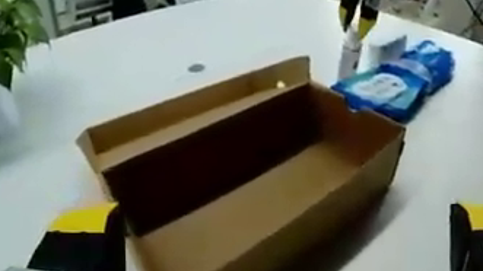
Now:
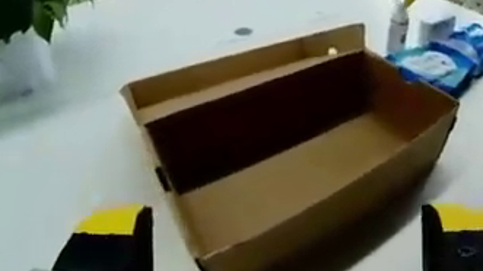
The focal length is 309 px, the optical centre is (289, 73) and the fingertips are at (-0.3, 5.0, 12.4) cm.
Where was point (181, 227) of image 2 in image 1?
[142, 268]
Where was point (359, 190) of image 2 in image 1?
[311, 220]
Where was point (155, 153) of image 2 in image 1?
[113, 200]
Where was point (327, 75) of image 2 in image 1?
[275, 109]
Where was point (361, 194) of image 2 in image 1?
[309, 226]
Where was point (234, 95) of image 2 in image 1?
[188, 136]
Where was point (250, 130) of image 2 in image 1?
[203, 170]
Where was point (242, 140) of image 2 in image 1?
[197, 180]
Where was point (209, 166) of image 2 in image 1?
[166, 208]
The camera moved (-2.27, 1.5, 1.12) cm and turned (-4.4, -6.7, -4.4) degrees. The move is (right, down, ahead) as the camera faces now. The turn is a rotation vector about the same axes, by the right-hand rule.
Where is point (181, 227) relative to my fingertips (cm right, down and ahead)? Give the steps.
Match in image 1: (142, 268)
Lens distortion: too large to triangulate
Estimated depth ≈ 18.7 cm
Right of the camera ≈ -7.5 cm
Down from the camera ≈ 10.7 cm
Offset = (right, down, depth) - fingertips = (-7.5, 10.7, 18.7) - (-0.3, 5.0, 12.4) = (-7.2, 5.7, 6.3) cm
Between the fingers? no
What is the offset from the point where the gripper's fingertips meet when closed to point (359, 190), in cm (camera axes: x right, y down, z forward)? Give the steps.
Match in image 1: (311, 220)
Lens distortion: too large to triangulate
Estimated depth ≈ 22.7 cm
Right of the camera ≈ 5.5 cm
Down from the camera ≈ 9.2 cm
Offset = (right, down, depth) - fingertips = (5.5, 9.2, 22.7) - (-0.3, 5.0, 12.4) = (5.8, 4.2, 10.3) cm
Between the fingers? no
